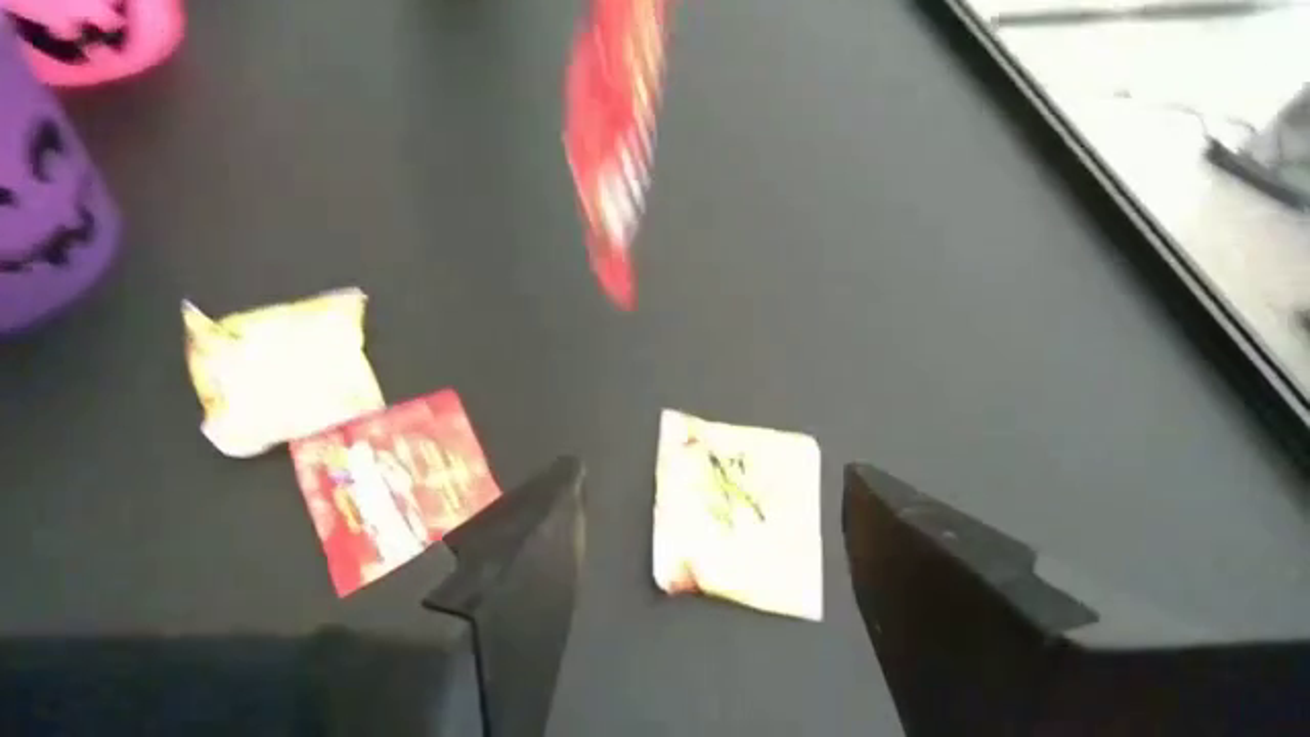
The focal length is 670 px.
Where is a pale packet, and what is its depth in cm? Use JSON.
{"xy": [737, 514], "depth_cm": 29.3}
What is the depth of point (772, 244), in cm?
38.9
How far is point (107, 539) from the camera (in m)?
0.261
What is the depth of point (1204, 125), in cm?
205.8
